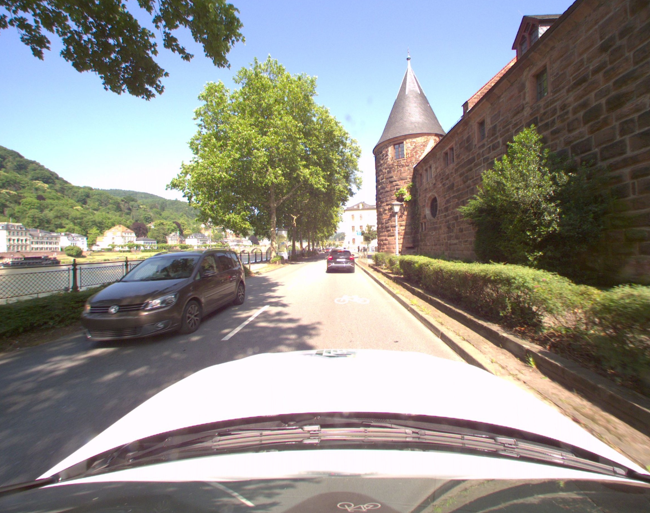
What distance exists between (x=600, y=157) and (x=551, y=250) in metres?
3.01

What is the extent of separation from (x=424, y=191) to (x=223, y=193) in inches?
725

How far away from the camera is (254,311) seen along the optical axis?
23.0ft

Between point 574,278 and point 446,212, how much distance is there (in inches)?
446

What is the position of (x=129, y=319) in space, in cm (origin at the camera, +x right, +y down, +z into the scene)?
(-346, 109, 498)

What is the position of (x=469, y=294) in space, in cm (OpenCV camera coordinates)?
(270, 70, 504)

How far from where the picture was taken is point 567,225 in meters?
8.06

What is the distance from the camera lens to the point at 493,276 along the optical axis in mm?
4228

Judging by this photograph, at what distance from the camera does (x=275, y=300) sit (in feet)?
27.8

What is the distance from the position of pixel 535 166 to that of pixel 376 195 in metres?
20.8

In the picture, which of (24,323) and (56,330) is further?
(56,330)

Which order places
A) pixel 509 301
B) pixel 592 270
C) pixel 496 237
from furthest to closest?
pixel 496 237 > pixel 592 270 > pixel 509 301

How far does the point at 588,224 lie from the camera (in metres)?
7.55

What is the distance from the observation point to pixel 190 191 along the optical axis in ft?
84.2

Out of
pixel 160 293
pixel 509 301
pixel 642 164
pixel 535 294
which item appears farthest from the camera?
pixel 642 164

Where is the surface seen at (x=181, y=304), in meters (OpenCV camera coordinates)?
(-2.70, 0.88, 5.25)

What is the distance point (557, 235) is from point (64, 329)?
12880 mm

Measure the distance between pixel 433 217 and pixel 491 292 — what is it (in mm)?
19236

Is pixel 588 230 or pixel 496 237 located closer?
pixel 588 230

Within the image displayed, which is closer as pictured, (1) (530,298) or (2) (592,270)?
(1) (530,298)

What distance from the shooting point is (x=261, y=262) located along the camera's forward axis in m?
31.0

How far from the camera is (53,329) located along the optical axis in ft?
19.4

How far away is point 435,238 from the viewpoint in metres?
21.1
